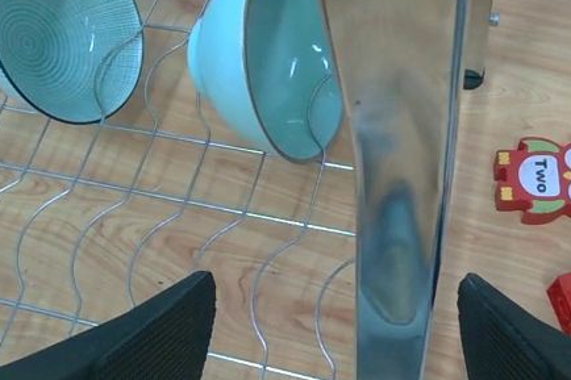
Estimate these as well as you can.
Would cropping away the left half of this picture keep the bowl at pixel x=54, y=23 in view?

no

With pixel x growing to the right, is the owl toy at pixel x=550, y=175's x-coordinate smaller or larger than the gripper's in the camera image?

larger

If the bowl at pixel x=54, y=23 were dragged vertically to the bottom of the photo, would the bottom-right quarter contain it?

no

Hand placement for shoving the owl toy away from the gripper: right or left side of it, from the camera's view?

left

